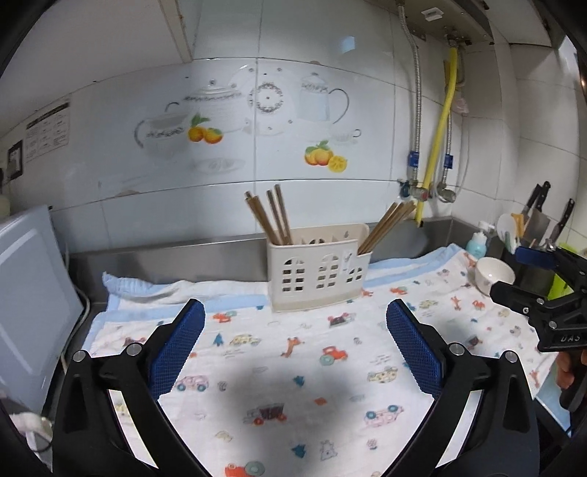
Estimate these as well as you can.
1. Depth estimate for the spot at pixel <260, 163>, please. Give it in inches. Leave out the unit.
16.2
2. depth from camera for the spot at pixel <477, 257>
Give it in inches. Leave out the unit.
19.3
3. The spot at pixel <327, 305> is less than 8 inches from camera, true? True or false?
False.
